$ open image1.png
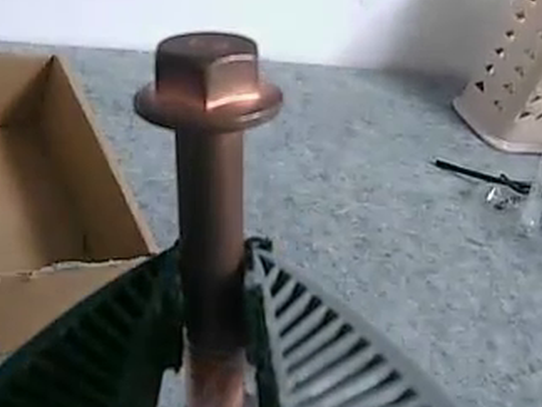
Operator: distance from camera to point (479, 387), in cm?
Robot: 44.1 centimetres
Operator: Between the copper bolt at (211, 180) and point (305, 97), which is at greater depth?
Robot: point (305, 97)
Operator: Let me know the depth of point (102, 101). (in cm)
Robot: 54.8 centimetres
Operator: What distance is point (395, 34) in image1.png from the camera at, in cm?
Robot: 73.6 centimetres
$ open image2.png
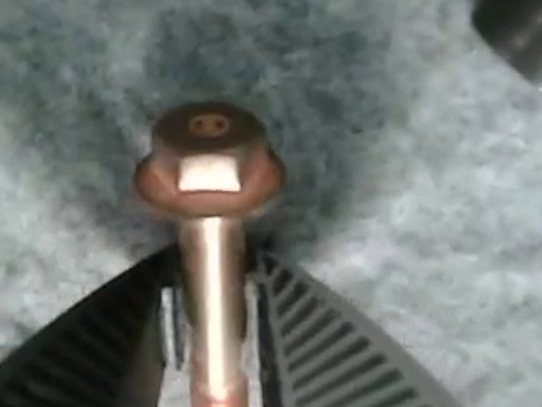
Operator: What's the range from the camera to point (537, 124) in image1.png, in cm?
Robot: 71.8 centimetres
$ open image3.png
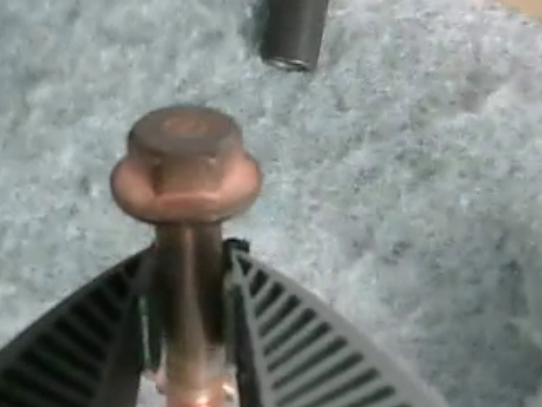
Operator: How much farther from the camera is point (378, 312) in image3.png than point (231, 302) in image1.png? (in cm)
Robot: 13.2 centimetres
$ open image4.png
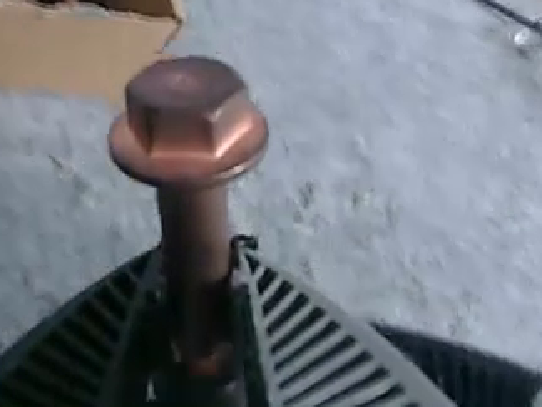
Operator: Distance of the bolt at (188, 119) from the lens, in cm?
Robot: 9.6 centimetres
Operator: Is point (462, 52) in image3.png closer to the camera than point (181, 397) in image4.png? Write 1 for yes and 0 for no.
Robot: 0
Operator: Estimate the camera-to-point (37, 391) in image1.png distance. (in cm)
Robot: 9.5 centimetres
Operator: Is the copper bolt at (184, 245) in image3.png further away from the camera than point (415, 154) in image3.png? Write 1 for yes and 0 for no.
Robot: 0
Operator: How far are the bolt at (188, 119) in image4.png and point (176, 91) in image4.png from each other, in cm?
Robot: 0.5 centimetres
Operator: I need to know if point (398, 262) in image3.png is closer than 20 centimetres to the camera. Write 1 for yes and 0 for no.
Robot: 0
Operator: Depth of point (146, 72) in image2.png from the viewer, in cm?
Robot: 10.5 centimetres
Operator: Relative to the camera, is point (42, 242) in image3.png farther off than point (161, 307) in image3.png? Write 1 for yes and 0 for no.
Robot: 1
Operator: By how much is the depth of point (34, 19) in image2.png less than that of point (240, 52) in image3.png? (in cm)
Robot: 14.4 centimetres
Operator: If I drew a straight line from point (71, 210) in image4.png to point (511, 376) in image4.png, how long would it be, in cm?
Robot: 16.3 centimetres
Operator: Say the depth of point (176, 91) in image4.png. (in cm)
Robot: 9.9 centimetres
